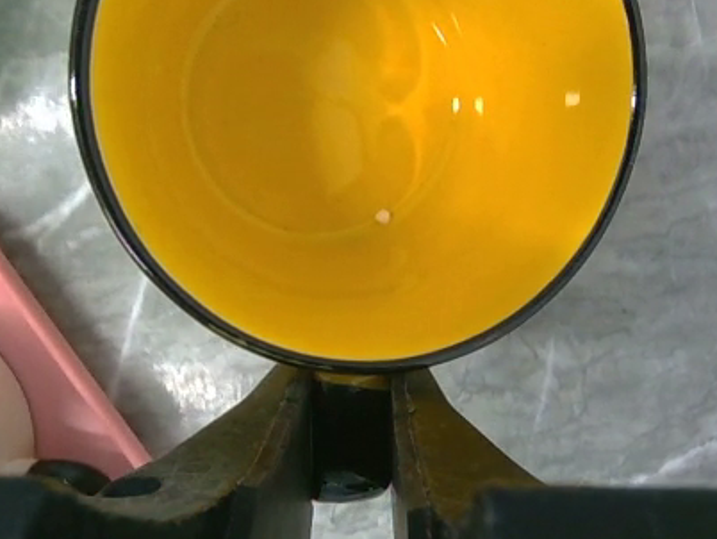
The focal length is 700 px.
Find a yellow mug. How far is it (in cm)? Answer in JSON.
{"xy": [359, 66], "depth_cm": 14.7}
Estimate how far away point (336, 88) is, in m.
0.148
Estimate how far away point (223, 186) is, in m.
0.144
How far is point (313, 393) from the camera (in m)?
0.117
